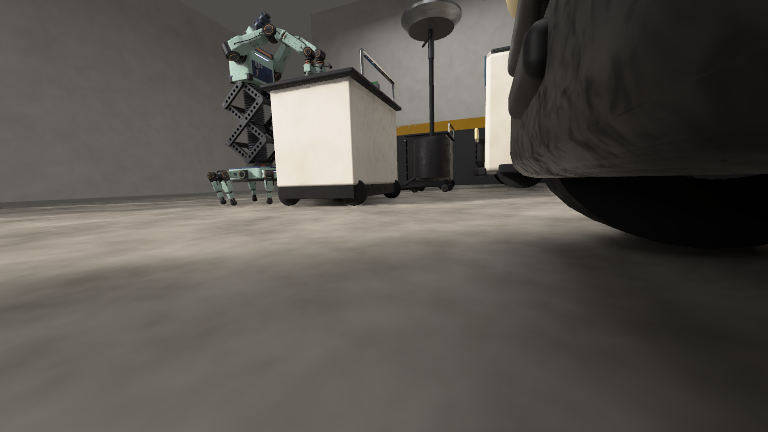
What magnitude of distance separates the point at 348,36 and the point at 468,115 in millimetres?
4237

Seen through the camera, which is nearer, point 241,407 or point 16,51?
point 241,407

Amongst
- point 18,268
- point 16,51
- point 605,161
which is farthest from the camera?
point 16,51

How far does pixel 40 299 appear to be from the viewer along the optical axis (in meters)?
0.37

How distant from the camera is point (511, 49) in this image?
0.55m

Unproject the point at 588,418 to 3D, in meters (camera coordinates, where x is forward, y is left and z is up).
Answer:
(0.161, -0.120, -0.119)

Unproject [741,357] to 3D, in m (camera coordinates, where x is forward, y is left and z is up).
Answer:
(0.210, -0.273, -0.108)

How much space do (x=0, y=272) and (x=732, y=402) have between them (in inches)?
38.33

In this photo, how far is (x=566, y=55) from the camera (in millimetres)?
198

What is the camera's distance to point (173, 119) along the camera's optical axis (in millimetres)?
7484

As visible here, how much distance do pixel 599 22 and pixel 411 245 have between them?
50.1cm

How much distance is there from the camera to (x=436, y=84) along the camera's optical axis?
287.57 inches

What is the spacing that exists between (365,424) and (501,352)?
0.12 metres

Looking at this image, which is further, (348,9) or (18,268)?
(348,9)

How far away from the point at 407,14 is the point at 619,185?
3.29 metres

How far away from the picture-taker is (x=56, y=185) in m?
5.47

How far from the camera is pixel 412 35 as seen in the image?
3.26m

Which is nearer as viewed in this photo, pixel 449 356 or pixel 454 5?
pixel 449 356

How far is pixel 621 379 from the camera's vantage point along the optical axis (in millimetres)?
191

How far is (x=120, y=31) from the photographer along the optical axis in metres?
6.38

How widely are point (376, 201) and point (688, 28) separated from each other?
1.98m

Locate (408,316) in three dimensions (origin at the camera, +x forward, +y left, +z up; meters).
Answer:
(0.290, -0.026, -0.106)

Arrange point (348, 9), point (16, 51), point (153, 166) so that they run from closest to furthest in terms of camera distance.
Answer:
point (16, 51) → point (153, 166) → point (348, 9)
